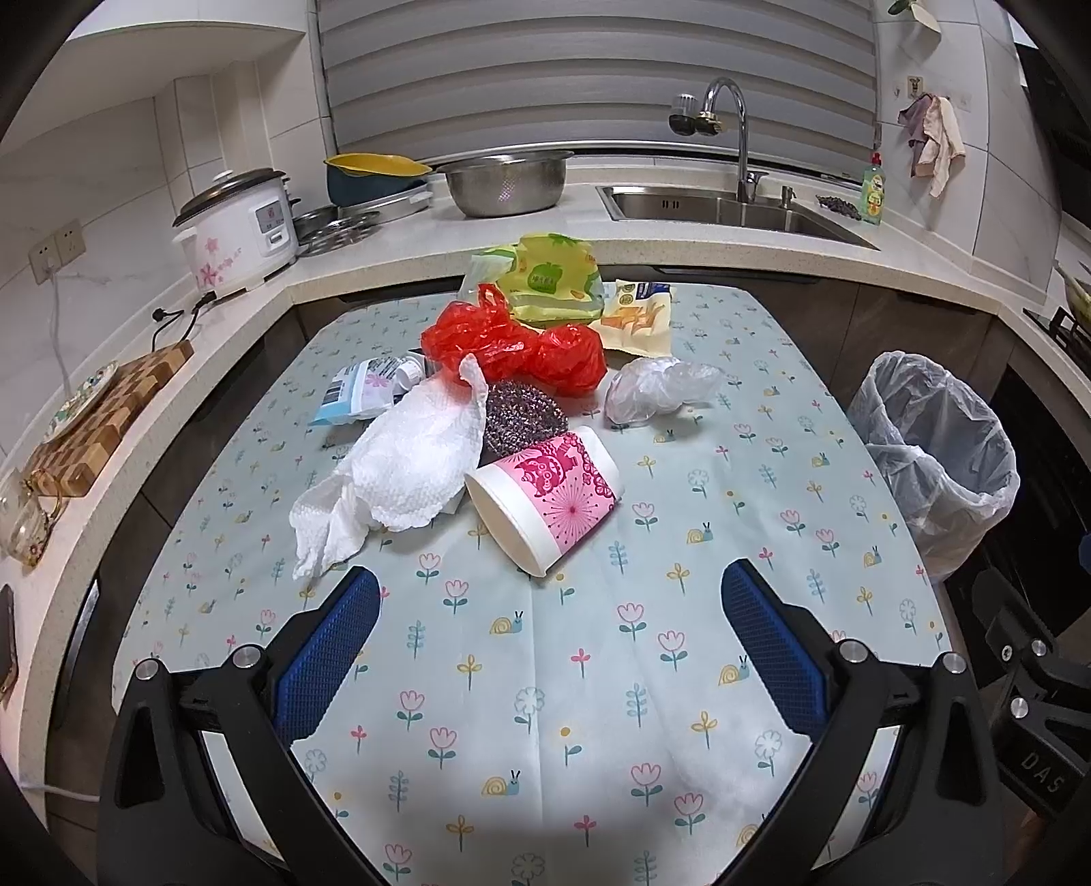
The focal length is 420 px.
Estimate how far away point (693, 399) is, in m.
0.303
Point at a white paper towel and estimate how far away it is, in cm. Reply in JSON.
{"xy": [399, 475], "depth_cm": 26.9}
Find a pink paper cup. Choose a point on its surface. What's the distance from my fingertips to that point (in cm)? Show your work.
Where the fingertips would meet: at (546, 552), depth ≈ 13.1 cm
Pink paper cup: at (543, 496), depth ≈ 24.5 cm
Ahead = object depth - fingertip depth = 24.5 - 13.1 = 11.4 cm
Right of the fingertips ≈ -0.2 cm
Down from the fingertips ≈ -0.3 cm
Distance = √(ahead² + right² + down²) = √(11.4² + (-0.2)² + (-0.3)²) = 11.4 cm
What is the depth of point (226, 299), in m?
0.633
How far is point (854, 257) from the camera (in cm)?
52.6
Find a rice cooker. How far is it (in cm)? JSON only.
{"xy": [236, 235], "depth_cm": 53.8}
